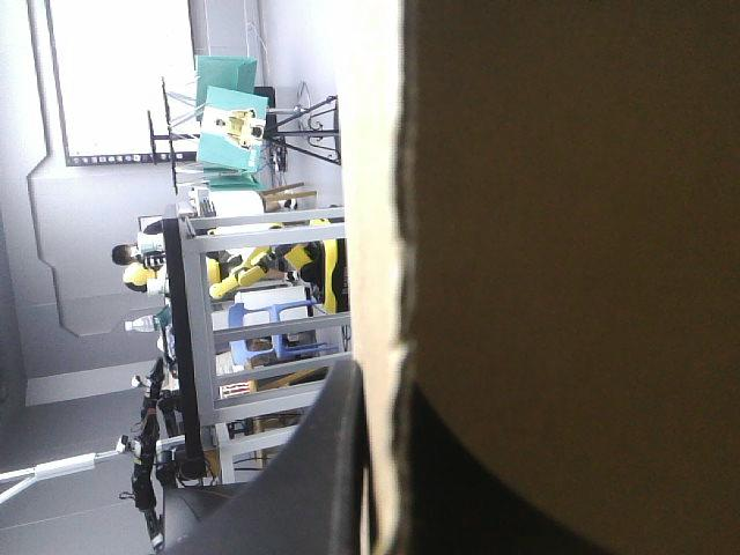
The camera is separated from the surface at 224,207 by 3.1 m.
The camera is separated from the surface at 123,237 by 4.9 m.
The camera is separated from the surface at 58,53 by 4.6 m.
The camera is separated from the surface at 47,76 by 4.6 m.
